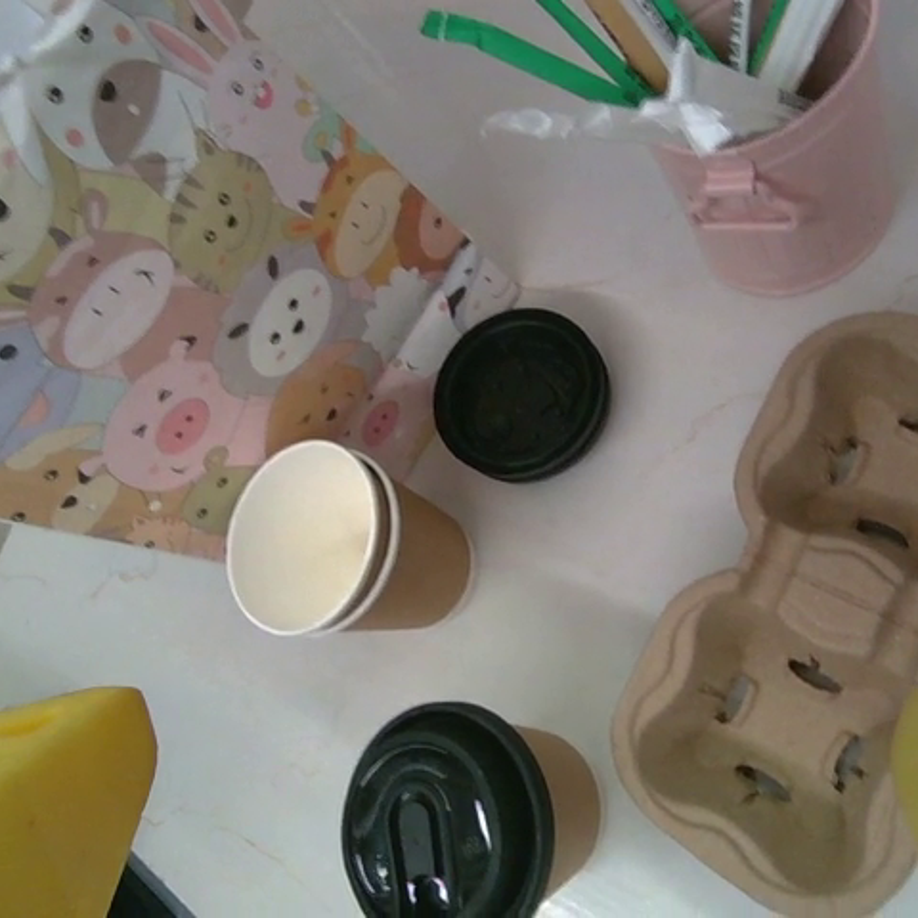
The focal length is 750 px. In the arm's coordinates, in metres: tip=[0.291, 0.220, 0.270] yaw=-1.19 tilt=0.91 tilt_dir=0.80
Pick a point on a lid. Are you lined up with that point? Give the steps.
Lid: at (446, 813)
Going straight down, the gripper lands at: (805, 727)
Error right in the picture: about -0.111 m
Error up in the picture: about -0.029 m
Picture right, in the arm's axes = (cos(yaw), sin(yaw)) = (cos(-1.19), sin(-1.19)) = (0.372, -0.928)
Picture up, in the arm's axes = (-sin(yaw), cos(yaw)) = (0.928, 0.372)
Move = error right * picture right + error up * picture up = -0.111 * (0.372, -0.928) + (-0.029) * (0.928, 0.372) = (-0.068, 0.092) m
New position = tip + move = (0.291, 0.220) + (-0.068, 0.092) = (0.223, 0.312) m
Distance to move = sqrt((-0.068)^2 + 0.092^2) = 0.114 m
Lined up (within 0.02 m)? 0.114 >= 0.02, so no
